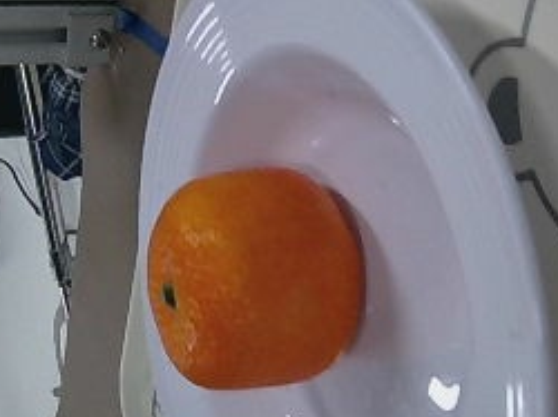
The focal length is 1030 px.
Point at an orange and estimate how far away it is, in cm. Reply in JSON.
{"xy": [253, 257], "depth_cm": 29.6}
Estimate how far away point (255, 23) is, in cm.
31.1
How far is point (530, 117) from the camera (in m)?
0.250
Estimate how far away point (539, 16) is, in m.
0.244
